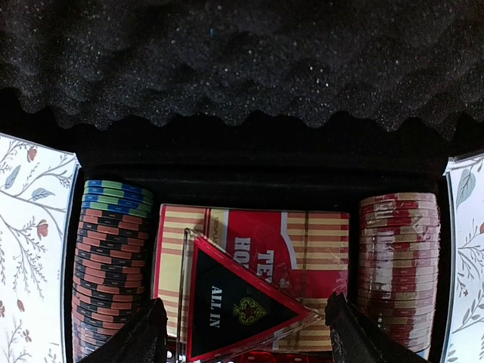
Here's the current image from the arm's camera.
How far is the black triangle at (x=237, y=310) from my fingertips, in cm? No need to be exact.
1 cm
